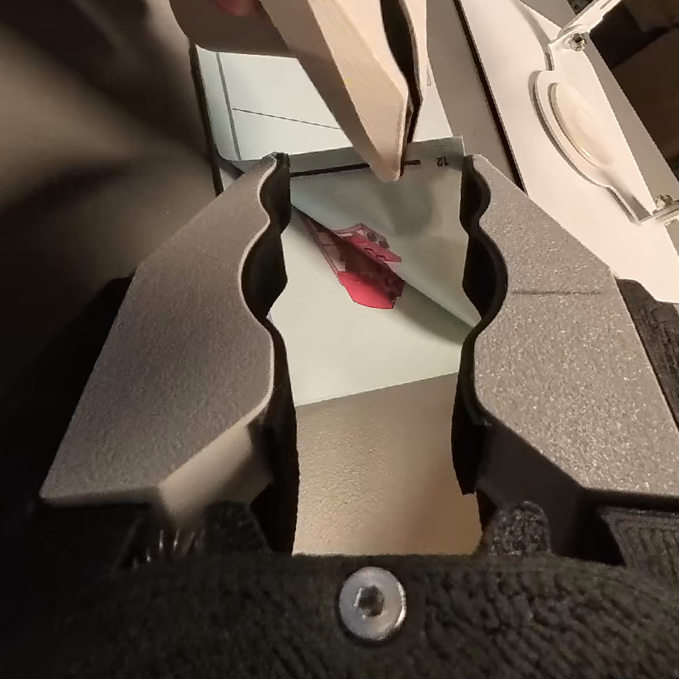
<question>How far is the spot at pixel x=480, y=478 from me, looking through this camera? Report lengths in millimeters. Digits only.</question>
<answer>80</answer>
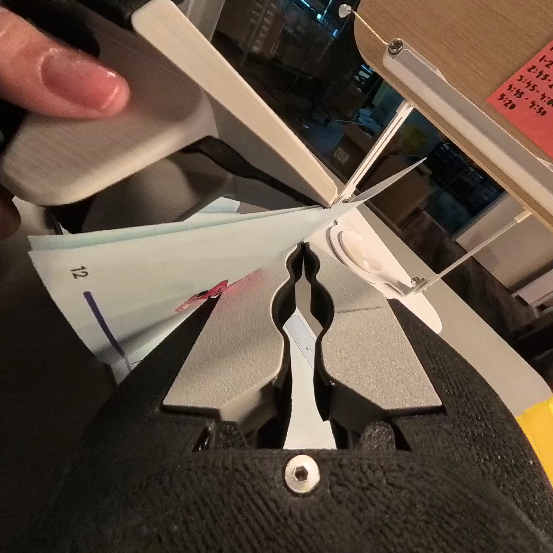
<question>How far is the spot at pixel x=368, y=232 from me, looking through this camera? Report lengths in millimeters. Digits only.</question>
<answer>381</answer>
